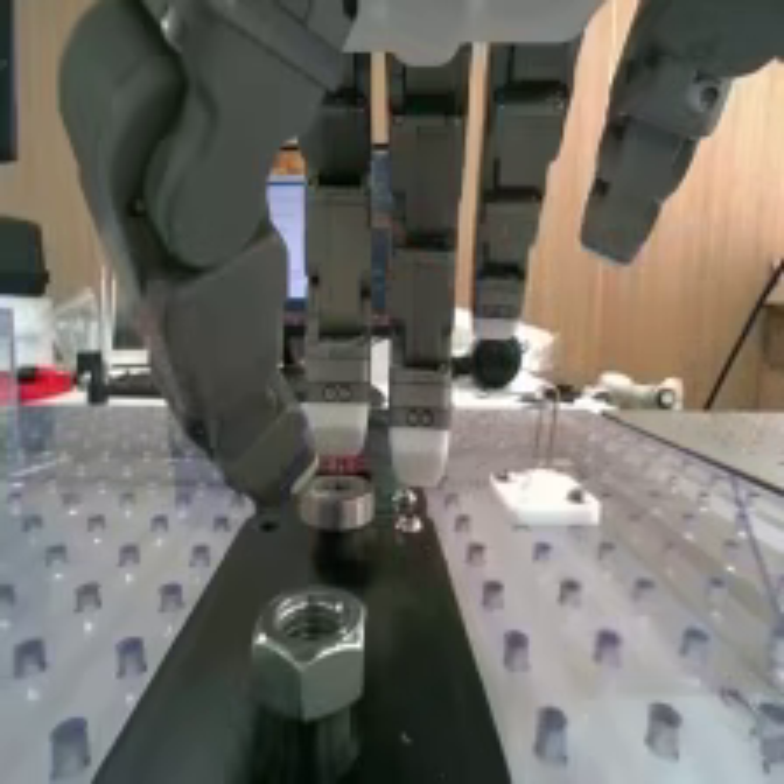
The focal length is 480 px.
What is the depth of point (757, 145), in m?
2.646
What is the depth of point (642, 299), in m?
2.680
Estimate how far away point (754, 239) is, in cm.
268.9
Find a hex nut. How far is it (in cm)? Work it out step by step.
Position in the image: (309, 645)
Opposite edges: (253, 654), (362, 654)
Span in the image = 362 - 253 = 109 px
Actual span ≈ 1.7 cm
Depth = focal length × actual span / span in the image = 480 × 1.7 / 109 = 7.5 cm
